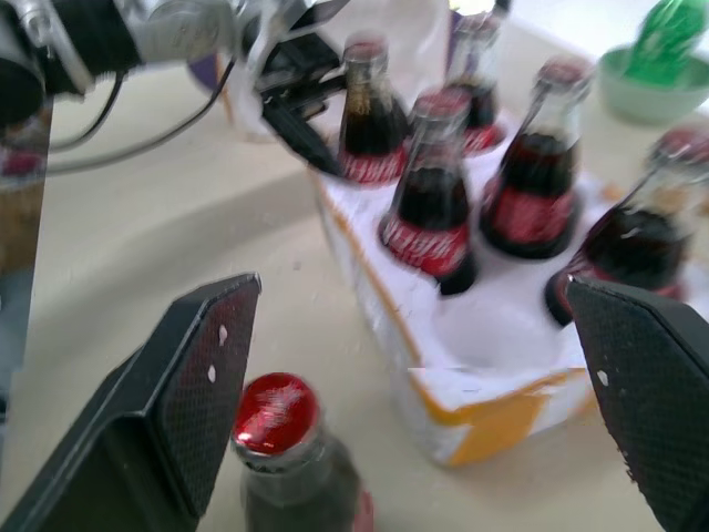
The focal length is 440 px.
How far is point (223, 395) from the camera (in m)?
0.078
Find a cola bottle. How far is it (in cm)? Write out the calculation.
Pixel: (530, 204)
Endpoints: (524, 257), (548, 61)
Size in the image = √((548 − 524)² + (257 − 61)²) = 197 px
Actual size ≈ 12.0 cm
Depth = focal length × actual size / size in the image = 440 × 12.0 / 197 = 26.8 cm
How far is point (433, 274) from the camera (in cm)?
27.0
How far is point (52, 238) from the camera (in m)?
0.458
